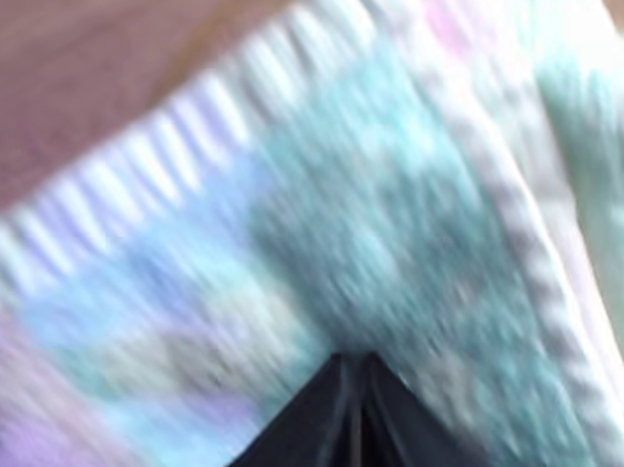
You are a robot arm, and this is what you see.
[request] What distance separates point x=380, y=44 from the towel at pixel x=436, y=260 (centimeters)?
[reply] 3.4 cm
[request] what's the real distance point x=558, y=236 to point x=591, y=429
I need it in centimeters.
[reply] 2.7 cm
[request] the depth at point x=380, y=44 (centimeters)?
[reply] 12.1 cm
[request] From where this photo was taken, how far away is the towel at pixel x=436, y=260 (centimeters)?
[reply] 11.7 cm
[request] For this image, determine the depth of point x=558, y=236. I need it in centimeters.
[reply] 11.5 cm
